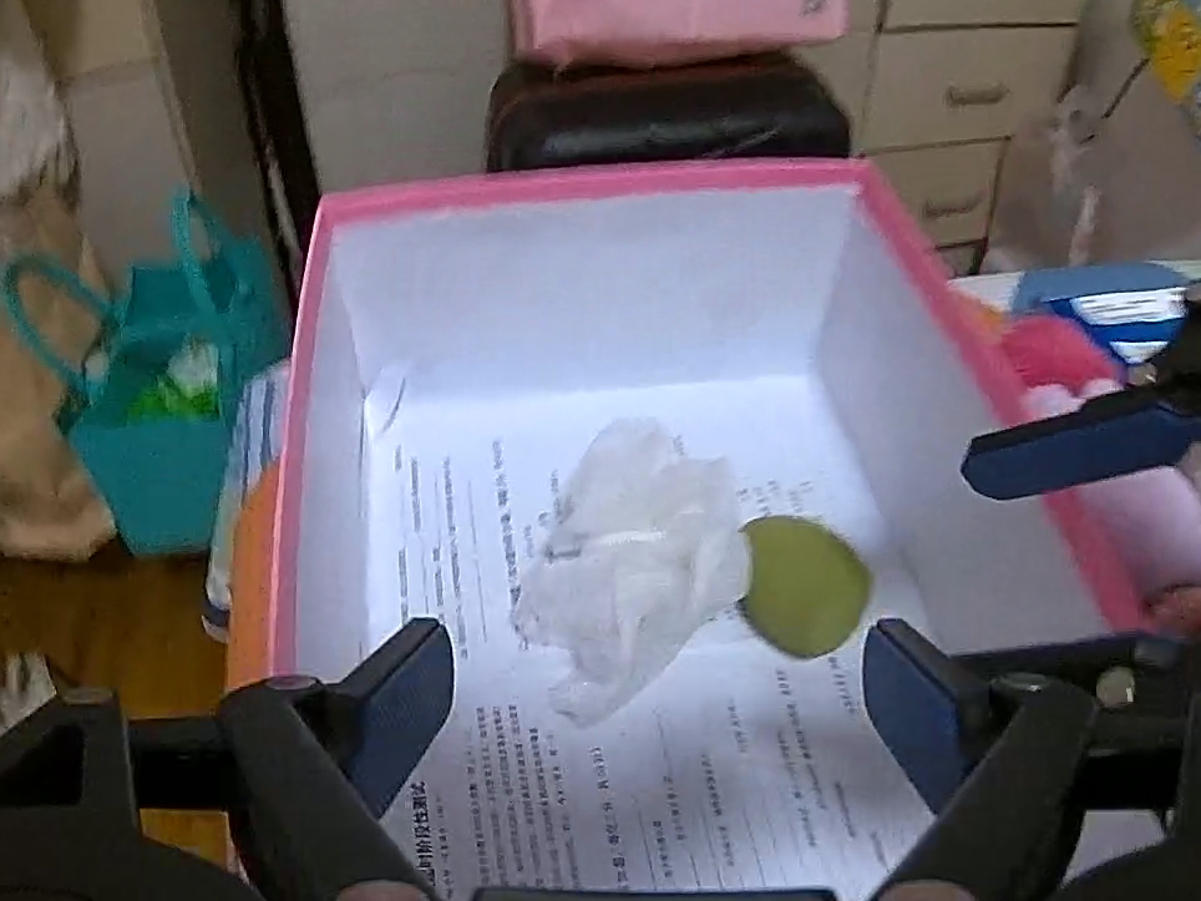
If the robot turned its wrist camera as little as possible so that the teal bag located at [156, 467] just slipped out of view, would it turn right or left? right
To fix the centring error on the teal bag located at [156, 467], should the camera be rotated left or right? left
